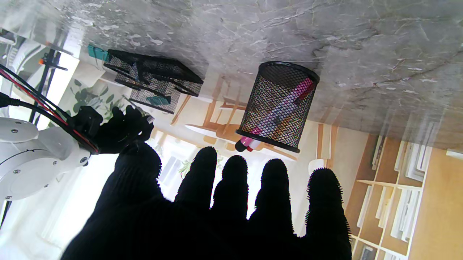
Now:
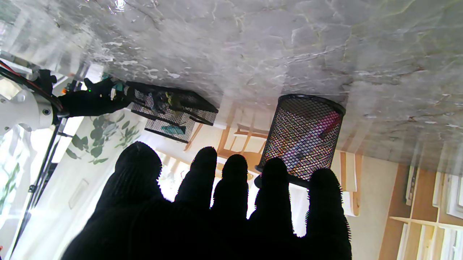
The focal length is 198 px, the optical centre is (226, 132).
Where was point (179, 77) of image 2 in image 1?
[162, 43]
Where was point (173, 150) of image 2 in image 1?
[160, 123]
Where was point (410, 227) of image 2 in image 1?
[373, 188]
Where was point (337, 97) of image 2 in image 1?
[310, 64]
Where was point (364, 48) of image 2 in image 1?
[329, 12]
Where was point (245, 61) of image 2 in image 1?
[225, 26]
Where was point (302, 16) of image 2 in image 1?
out of view
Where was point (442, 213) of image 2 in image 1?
[401, 176]
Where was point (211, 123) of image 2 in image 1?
[196, 94]
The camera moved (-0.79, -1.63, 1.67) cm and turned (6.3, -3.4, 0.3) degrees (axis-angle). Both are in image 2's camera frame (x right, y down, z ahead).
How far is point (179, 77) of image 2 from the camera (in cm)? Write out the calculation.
In image 1: (162, 43)
Lens distortion: small
Without the rotation = (162, 43) rotated by (-6.3, 3.4, -0.3) degrees = (177, 70)
Shift in y = 70 - 77 = -7 px, too small to triangulate
Estimated depth ≈ 30.6 cm
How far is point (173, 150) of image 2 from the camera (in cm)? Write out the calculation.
In image 1: (160, 123)
Lens distortion: small
Without the rotation = (160, 123) rotated by (-6.3, 3.4, -0.3) degrees = (173, 145)
Shift in y = 145 - 150 = -5 px, too small to triangulate
Estimated depth ≈ 80.7 cm
